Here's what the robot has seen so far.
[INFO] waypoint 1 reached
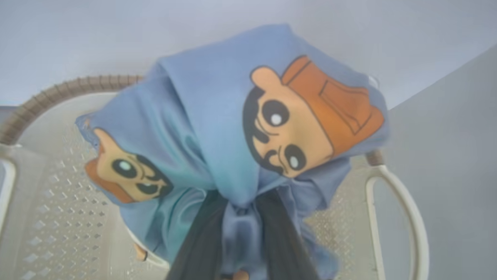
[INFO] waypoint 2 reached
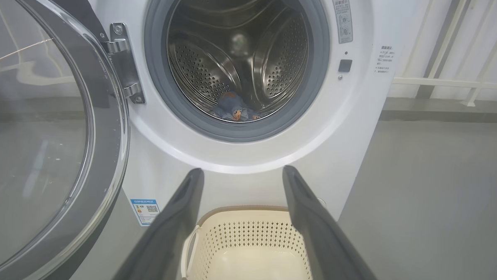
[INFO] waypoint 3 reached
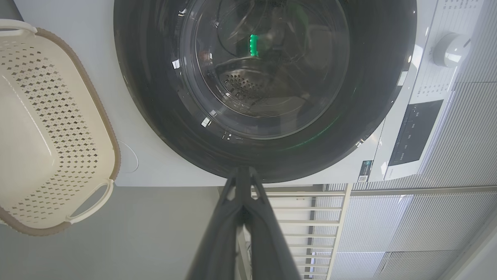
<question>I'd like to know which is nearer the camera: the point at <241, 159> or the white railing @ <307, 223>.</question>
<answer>the point at <241, 159></answer>
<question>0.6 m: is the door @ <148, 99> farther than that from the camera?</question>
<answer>no</answer>
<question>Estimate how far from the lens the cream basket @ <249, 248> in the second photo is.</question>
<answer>roughly 0.522 m</answer>
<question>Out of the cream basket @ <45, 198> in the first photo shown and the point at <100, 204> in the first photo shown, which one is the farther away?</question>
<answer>the point at <100, 204> in the first photo shown</answer>
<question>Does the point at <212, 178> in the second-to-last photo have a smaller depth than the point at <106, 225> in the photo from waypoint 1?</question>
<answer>no</answer>
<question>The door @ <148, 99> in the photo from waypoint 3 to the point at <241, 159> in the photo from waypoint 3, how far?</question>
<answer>roughly 0.203 m</answer>
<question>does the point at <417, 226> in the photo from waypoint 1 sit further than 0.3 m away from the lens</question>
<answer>no</answer>
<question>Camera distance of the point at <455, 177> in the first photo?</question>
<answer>roughly 0.289 m</answer>
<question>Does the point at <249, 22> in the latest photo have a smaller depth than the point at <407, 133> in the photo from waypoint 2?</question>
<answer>yes</answer>
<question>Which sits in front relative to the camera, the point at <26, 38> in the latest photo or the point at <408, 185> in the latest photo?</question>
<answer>the point at <26, 38> in the latest photo</answer>
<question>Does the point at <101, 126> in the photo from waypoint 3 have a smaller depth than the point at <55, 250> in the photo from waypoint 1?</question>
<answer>no</answer>
